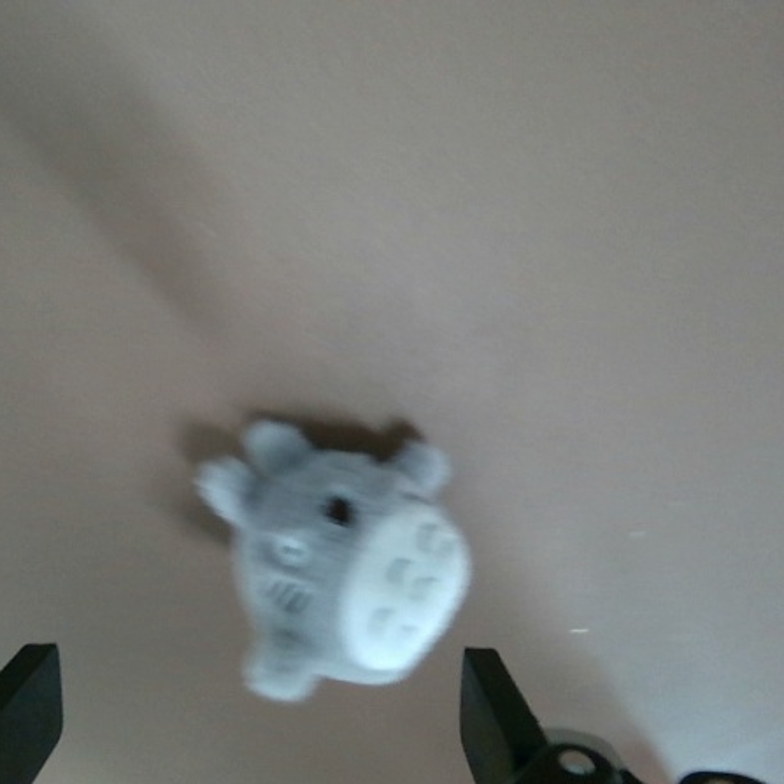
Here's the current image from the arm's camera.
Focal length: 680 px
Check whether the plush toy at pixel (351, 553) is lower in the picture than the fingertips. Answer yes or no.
no

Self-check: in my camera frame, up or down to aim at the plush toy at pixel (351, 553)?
up

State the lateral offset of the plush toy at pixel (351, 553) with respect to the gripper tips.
2.6 centimetres right

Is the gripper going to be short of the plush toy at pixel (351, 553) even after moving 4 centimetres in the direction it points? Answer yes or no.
yes

